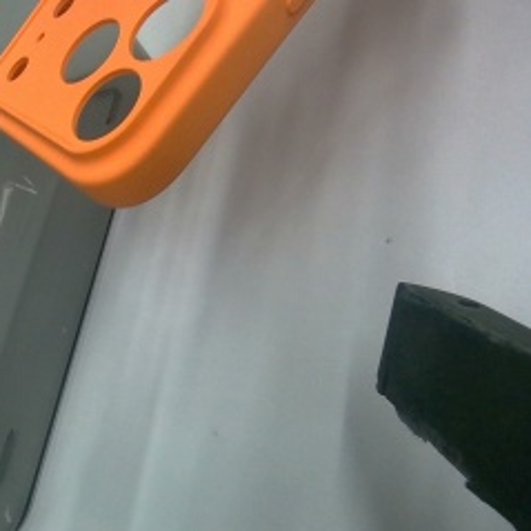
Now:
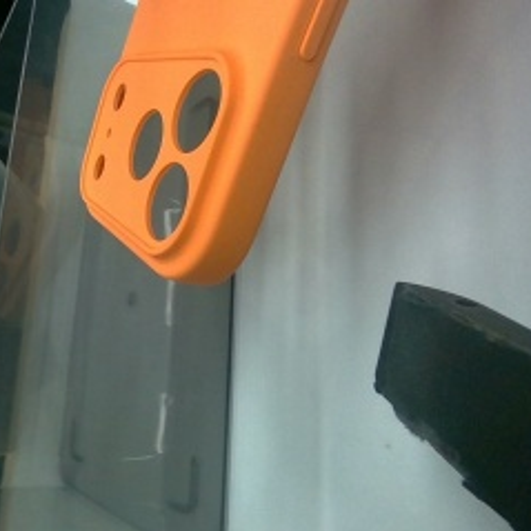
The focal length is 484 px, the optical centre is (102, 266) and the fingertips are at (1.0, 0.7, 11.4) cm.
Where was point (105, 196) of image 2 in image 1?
[20, 97]
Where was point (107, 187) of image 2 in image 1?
[25, 89]
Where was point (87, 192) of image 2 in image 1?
out of view
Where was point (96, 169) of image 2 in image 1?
[13, 71]
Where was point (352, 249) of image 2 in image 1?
[219, 250]
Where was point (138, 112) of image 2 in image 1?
[88, 20]
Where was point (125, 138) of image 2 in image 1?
[63, 44]
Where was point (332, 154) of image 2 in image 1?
[223, 160]
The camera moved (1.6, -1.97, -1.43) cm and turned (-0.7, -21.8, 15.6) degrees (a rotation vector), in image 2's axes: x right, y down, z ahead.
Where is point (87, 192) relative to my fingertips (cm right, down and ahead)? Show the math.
Same point in image 1: out of view, so can't triangulate
Depth by eye ≈ 14.4 cm
Right of the camera = (x - centre x) · depth / focal length = (87 - 102) · 14.4 / 484 = -0.4 cm
Down from the camera = (y - centre y) · depth / focal length = (192 - 266) · 14.4 / 484 = -2.2 cm
From the fingertips = (right, down, depth) - fingertips = (-0.4, -2.2, 14.4) - (1.0, 0.7, 11.4) = (-1.4, -2.9, 3.0) cm
Between the fingers? no
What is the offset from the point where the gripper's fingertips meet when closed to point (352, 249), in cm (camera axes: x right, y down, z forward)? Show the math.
Same point in image 1: (219, 250)
Lens distortion: small
Corrected for the turn = (219, 250) rotated by (0.7, 21.8, -15.6) degrees = (431, 175)
Disparity in x = 431 - 352 = 79 px
Pixels from centre = 431 - 102 = 329 px
Depth = (focal length · move right - pixels from centre · move ahead) / disparity = (484 · 1.6 - 329 · (-1.43)) / 79 = (774.4 - (-470.47)) / 79 = 1244.87 / 79 = 15.8 cm
Right of the camera = (x - centre x) · depth / focal length = (352 - 102) · 15.8 / 484 = 8.2 cm
Down from the camera = (y - centre y) · depth / focal length = (249 - 266) · 15.8 / 484 = -0.6 cm
From the fingertips = (right, down, depth) - fingertips = (8.2, -0.6, 15.8) - (1.0, 0.7, 11.4) = (7.2, -1.3, 4.4) cm
Between the fingers? no
